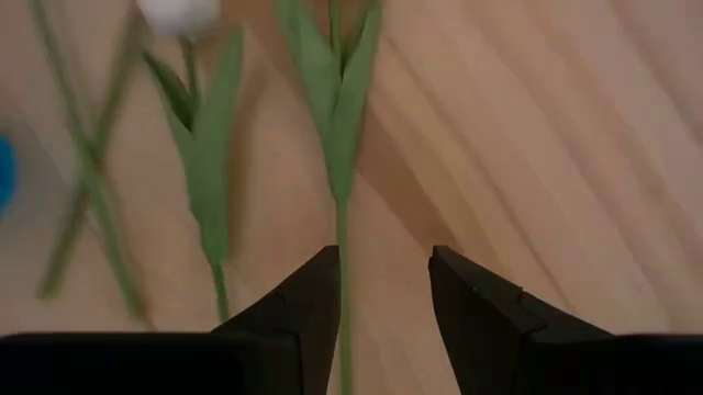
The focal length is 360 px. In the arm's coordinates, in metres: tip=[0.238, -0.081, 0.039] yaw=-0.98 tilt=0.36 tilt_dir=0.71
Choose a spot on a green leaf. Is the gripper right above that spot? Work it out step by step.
Green leaf: at (177, 97)
Where the gripper would land: (383, 240)
Error right in the picture: about -0.093 m
Error up in the picture: about 0.064 m
Picture right, in the arm's axes = (cos(yaw), sin(yaw)) = (cos(-0.98), sin(-0.98)) = (0.557, -0.830)
Picture up, in the arm's axes = (-sin(yaw), cos(yaw)) = (0.830, 0.557)
Move = error right * picture right + error up * picture up = -0.093 * (0.557, -0.830) + 0.064 * (0.830, 0.557) = (0.001, 0.113) m
Target = tip + move = (0.238, -0.081) + (0.001, 0.113) = (0.239, 0.032) m
Distance to move = sqrt(0.001^2 + 0.113^2) = 0.113 m
Lined up (within 0.02 m)? 0.113 >= 0.02, so no
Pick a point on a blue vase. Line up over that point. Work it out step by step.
Blue vase: at (8, 165)
Where the gripper would land: (383, 240)
Error right in the picture: about -0.158 m
Error up in the picture: about 0.032 m
Picture right, in the arm's axes = (cos(yaw), sin(yaw)) = (cos(-0.98), sin(-0.98)) = (0.557, -0.830)
Picture up, in the arm's axes = (-sin(yaw), cos(yaw)) = (0.830, 0.557)
Move = error right * picture right + error up * picture up = -0.158 * (0.557, -0.830) + 0.032 * (0.830, 0.557) = (-0.061, 0.149) m
Target = tip + move = (0.238, -0.081) + (-0.061, 0.149) = (0.177, 0.068) m
Distance to move = sqrt((-0.061)^2 + 0.149^2) = 0.161 m
Already lined up (within 0.02 m)? 0.161 >= 0.02, so no
